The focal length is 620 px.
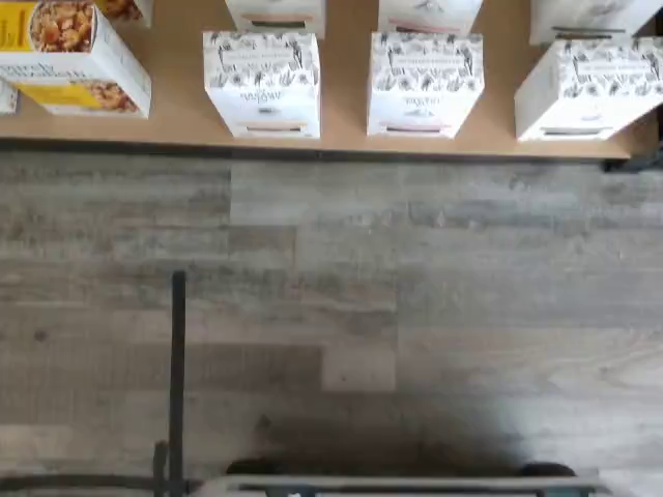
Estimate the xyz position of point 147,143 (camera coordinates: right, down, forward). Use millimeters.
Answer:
(-266, -161, 865)

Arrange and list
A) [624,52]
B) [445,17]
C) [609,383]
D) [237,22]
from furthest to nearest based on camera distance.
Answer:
1. [609,383]
2. [237,22]
3. [445,17]
4. [624,52]

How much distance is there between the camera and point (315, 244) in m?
0.916

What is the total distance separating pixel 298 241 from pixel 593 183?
44.0 cm

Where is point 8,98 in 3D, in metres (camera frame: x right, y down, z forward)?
(-0.446, -0.216, 0.845)

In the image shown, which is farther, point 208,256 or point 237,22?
point 208,256

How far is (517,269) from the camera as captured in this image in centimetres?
90.8

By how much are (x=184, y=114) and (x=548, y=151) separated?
1.641ft

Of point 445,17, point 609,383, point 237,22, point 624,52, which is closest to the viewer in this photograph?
point 624,52

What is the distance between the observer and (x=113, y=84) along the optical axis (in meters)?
0.741

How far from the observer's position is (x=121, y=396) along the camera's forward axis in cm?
89.6

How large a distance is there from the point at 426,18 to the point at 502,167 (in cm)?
25.6

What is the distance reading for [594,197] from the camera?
0.920m

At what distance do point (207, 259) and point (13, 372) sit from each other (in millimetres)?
318

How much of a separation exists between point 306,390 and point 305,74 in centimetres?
44.5

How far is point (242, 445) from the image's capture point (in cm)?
88.6

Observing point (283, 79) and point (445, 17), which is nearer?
point (283, 79)

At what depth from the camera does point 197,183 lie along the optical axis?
92.8cm

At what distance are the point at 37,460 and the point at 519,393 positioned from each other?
686 mm

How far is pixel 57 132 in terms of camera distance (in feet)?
2.827

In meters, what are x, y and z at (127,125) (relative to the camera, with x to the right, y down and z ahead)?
(-0.291, -0.184, 0.860)

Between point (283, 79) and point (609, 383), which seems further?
point (609, 383)

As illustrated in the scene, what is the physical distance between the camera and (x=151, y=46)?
2.852ft
